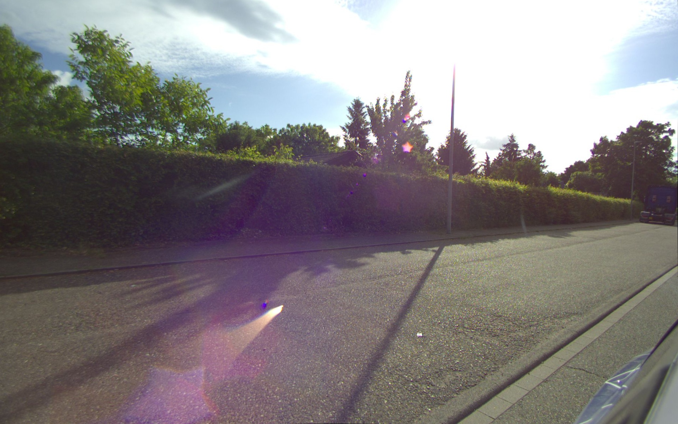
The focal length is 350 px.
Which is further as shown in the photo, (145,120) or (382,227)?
(382,227)

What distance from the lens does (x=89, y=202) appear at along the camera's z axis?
6964 millimetres

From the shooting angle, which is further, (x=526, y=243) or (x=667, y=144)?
(x=667, y=144)

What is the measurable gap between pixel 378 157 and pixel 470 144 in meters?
44.7

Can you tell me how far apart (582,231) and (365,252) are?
14.8 metres

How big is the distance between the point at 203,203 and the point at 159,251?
159 centimetres

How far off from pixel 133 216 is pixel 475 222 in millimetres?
13685

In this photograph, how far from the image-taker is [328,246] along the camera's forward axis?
8.85 meters

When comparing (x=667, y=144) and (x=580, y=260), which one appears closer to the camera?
(x=580, y=260)

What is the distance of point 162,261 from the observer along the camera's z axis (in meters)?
6.30

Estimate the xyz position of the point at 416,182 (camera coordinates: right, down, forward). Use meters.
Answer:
(3.15, -0.96, 13.48)

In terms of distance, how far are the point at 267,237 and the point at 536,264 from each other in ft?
21.6

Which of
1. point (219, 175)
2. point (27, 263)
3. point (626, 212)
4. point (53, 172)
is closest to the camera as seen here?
point (27, 263)

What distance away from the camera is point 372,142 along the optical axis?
16139 millimetres

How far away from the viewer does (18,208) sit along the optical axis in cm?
625

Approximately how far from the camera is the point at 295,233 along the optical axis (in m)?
10.0

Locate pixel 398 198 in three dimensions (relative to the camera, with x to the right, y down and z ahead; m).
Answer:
(2.34, -0.32, 12.82)

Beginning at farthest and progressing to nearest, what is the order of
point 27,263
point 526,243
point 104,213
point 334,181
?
point 526,243
point 334,181
point 104,213
point 27,263

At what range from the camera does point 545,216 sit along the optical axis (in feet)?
71.4

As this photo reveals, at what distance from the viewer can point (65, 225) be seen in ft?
22.2

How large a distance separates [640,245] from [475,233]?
631cm

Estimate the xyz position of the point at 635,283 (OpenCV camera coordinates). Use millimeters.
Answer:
(5744, 1381, 6682)

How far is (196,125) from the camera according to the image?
9.44 m
